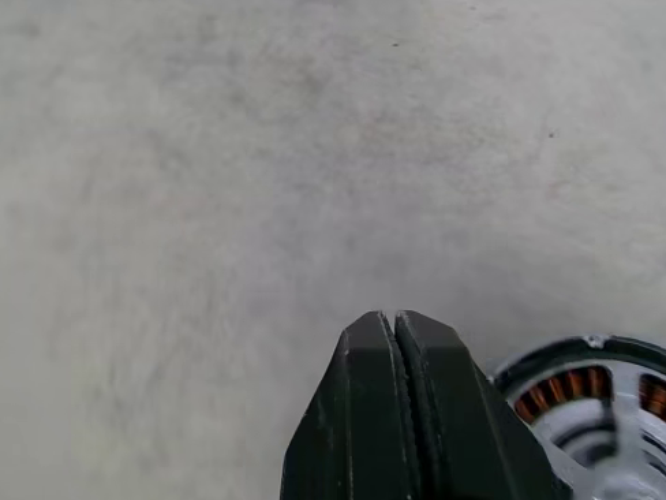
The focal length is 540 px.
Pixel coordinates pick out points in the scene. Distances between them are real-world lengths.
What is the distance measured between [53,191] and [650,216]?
215 mm

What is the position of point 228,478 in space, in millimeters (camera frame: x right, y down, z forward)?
(-30, 65, 150)

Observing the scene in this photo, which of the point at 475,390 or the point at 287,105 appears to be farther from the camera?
the point at 287,105

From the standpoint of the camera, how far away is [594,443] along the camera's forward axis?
123 millimetres

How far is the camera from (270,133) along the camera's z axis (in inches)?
7.87

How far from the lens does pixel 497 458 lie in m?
0.060

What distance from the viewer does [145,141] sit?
0.193m

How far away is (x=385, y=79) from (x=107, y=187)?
11.2 centimetres

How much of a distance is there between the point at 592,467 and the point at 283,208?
120mm

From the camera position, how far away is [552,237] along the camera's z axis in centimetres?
19.5

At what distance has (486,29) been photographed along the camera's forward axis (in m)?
0.231

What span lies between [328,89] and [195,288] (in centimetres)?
9.3

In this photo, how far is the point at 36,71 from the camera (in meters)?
0.200

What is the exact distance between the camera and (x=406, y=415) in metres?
0.067

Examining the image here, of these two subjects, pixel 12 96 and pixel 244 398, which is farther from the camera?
pixel 12 96

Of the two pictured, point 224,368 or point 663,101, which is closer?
point 224,368

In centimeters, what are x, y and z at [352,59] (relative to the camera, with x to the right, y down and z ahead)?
(0.8, -7.6, 21.7)

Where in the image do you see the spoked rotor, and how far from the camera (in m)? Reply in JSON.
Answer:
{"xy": [639, 467], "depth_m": 0.120}
